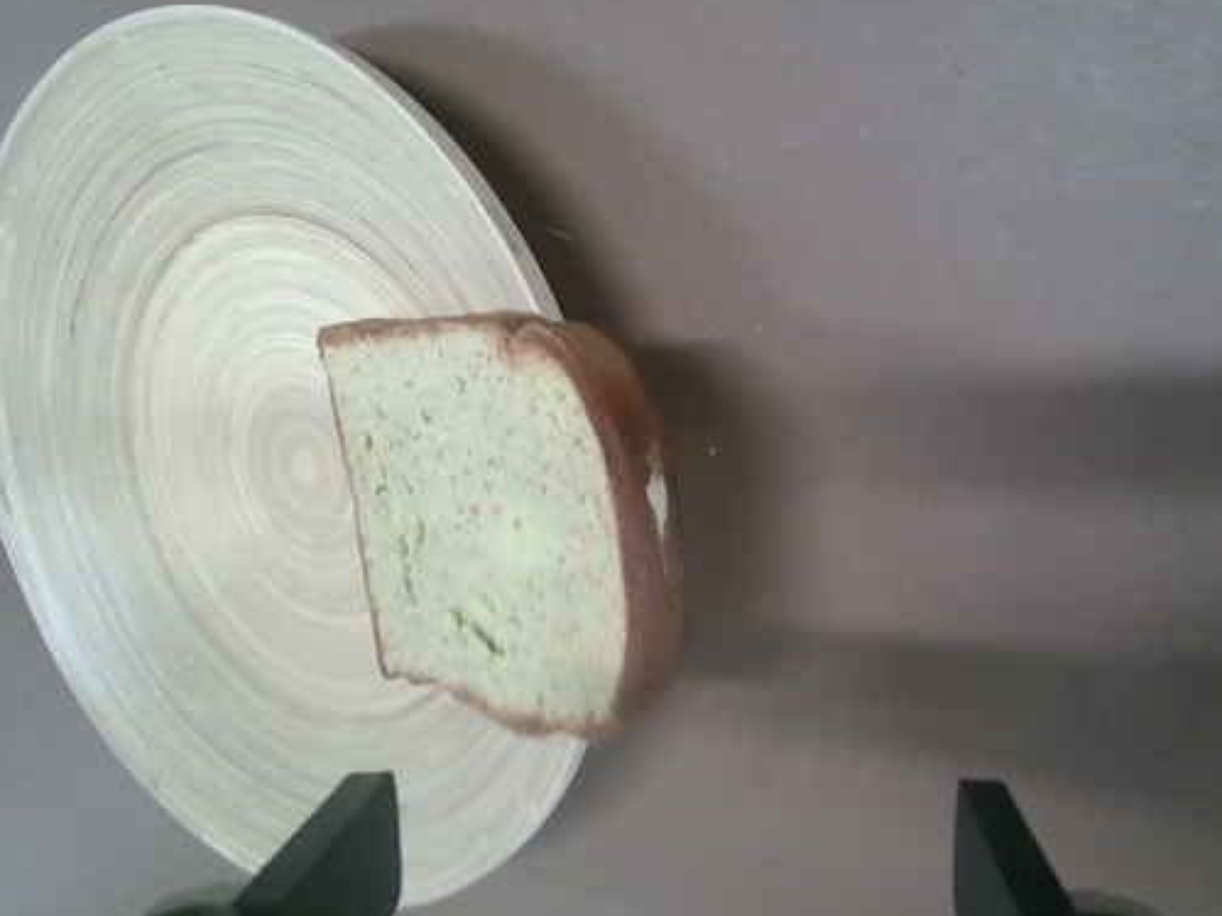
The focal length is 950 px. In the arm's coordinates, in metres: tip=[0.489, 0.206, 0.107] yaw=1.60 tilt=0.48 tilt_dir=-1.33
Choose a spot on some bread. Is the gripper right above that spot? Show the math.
Bread: at (500, 432)
Where the gripper would land: (888, 596)
Error right in the image ≈ -0.078 m
Error up in the image ≈ 0.051 m
Image right, in the arm's axes = (cos(yaw), sin(yaw)) = (cos(1.60), sin(1.60)) = (-0.029, 1.000)
Image up, in the arm's axes = (-sin(yaw), cos(yaw)) = (-1.000, -0.029)
Move = error right · image right + error up · image up = -0.078 · (-0.029, 1.000) + 0.051 · (-1.000, -0.029) = (-0.049, -0.079) m
Target = tip + move = (0.489, 0.206) + (-0.049, -0.079) = (0.440, 0.127) m
Length of the move = √((-0.049)² + (-0.079)²) = 0.093 m
Lined up (within 0.02 m)? 0.093 ≥ 0.02, so no
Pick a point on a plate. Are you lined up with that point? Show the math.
Plate: at (211, 187)
Where the gripper would land: (888, 596)
Error right in the image ≈ -0.230 m
Error up in the image ≈ 0.118 m
Image right, in the arm's axes = (cos(yaw), sin(yaw)) = (cos(1.60), sin(1.60)) = (-0.029, 1.000)
Image up, in the arm's axes = (-sin(yaw), cos(yaw)) = (-1.000, -0.029)
Move = error right · image right + error up · image up = -0.230 · (-0.029, 1.000) + 0.118 · (-1.000, -0.029) = (-0.111, -0.233) m
Target = tip + move = (0.489, 0.206) + (-0.111, -0.233) = (0.378, -0.027) m
Length of the move = √((-0.111)² + (-0.233)²) = 0.258 m
Lined up (within 0.02 m)? 0.258 ≥ 0.02, so no
